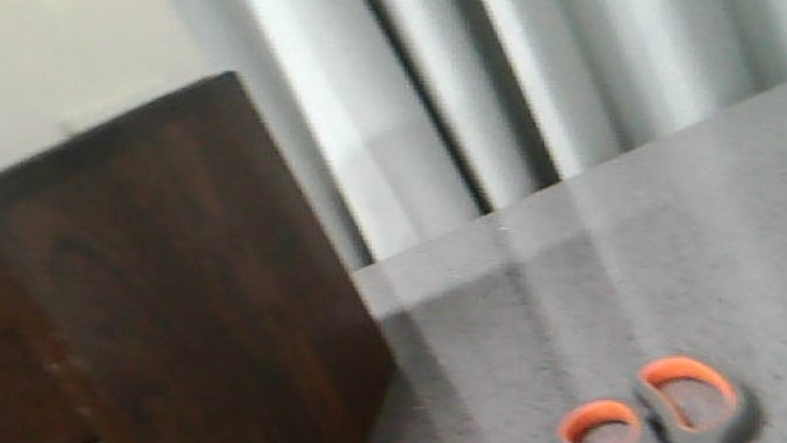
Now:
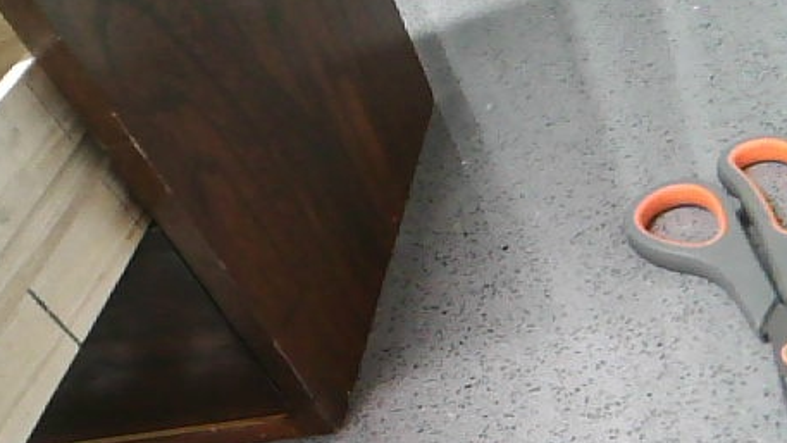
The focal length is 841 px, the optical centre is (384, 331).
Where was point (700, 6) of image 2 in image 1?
[619, 268]
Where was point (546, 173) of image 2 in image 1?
[489, 409]
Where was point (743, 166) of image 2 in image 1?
[655, 383]
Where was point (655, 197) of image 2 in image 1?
[579, 415]
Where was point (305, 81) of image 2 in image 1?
[257, 331]
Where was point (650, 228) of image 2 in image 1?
[577, 442]
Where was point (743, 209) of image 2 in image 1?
[653, 416]
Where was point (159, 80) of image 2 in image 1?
[110, 315]
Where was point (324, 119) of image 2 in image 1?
[276, 364]
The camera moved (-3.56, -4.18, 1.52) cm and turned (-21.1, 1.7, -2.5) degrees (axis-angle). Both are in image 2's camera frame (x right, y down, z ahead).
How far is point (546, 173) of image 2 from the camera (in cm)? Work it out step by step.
Same point in image 1: (489, 409)
Lens distortion: small
Corrected for the turn = (489, 409) rotated by (21.1, -1.7, 2.5) degrees = (470, 98)
Parallax in x = 470 - 546 = -76 px
Pixels from centre = 470 - 384 = 86 px
Depth = (focal length * move right - pixels from centre * move ahead) / parallax = (841 * (-3.56) - 86 * 1.52) / (-76) = (-2993.96 - 130.72) / (-76) = -3124.68 / (-76) = 41.1 cm
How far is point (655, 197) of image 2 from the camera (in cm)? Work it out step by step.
Same point in image 1: (579, 415)
Lens distortion: small
Corrected for the turn = (579, 415) rotated by (21.1, -1.7, 2.5) degrees = (561, 108)
Parallax in x = 561 - 655 = -94 px
Pixels from centre = 561 - 384 = 177 px
Depth = (focal length * move right - pixels from centre * move ahead) / parallax = (841 * (-3.56) - 177 * 1.52) / (-94) = (-2993.96 - 269.04) / (-94) = -3263 / (-94) = 34.7 cm
